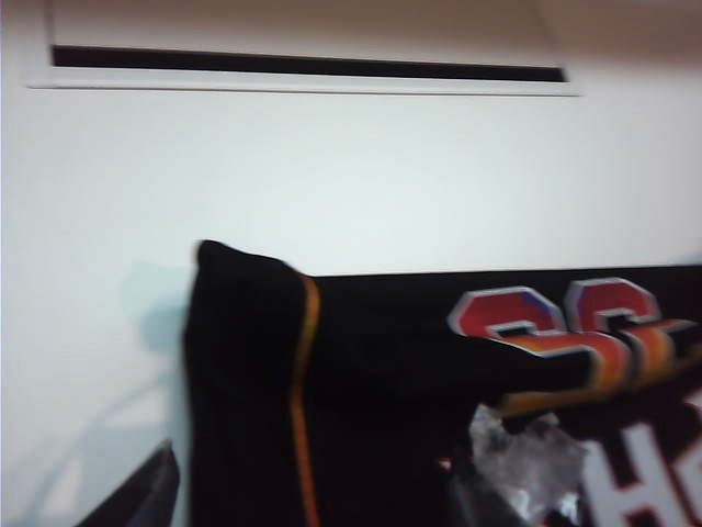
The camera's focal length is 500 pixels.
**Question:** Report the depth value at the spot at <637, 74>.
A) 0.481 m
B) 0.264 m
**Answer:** A) 0.481 m

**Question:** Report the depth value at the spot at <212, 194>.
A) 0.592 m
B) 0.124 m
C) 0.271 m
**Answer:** C) 0.271 m

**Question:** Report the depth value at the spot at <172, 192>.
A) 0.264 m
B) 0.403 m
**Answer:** A) 0.264 m

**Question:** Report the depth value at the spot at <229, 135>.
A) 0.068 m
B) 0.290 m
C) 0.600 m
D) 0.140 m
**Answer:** B) 0.290 m

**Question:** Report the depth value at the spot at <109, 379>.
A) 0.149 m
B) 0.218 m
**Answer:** B) 0.218 m

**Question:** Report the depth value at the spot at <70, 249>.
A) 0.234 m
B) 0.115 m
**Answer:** A) 0.234 m

